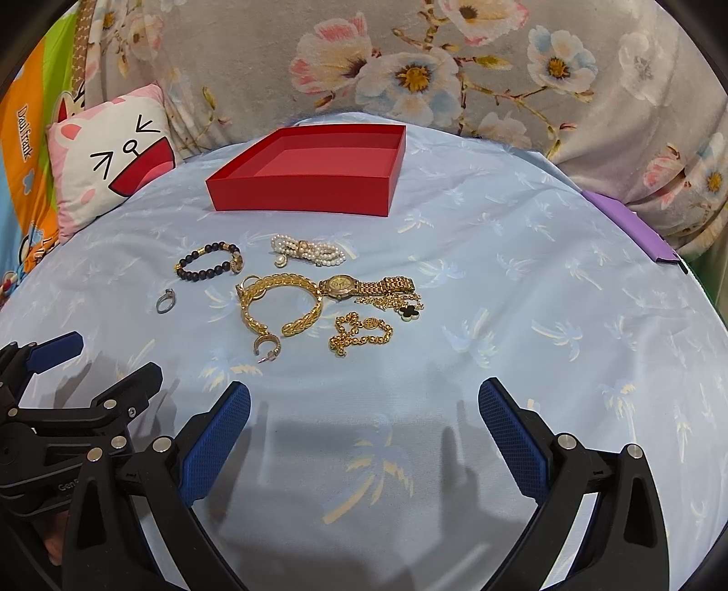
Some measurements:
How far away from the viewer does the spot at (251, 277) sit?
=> 22.5 centimeters
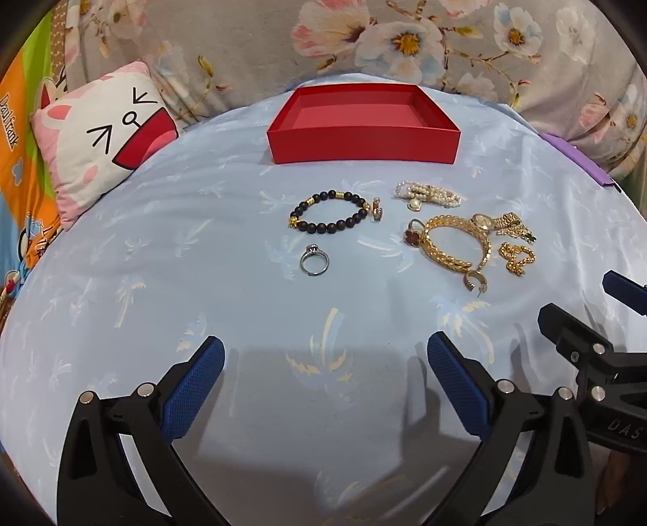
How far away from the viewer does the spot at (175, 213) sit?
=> 24.9 centimeters
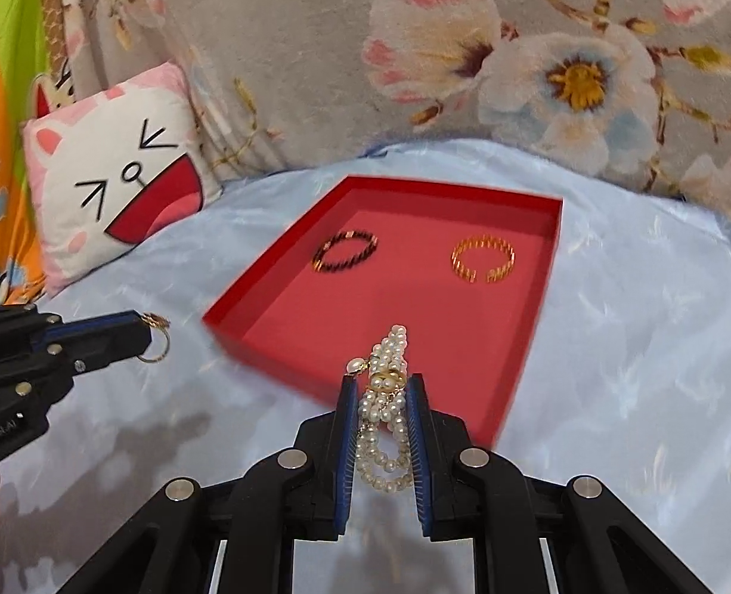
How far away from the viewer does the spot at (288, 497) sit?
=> 7.2 centimeters
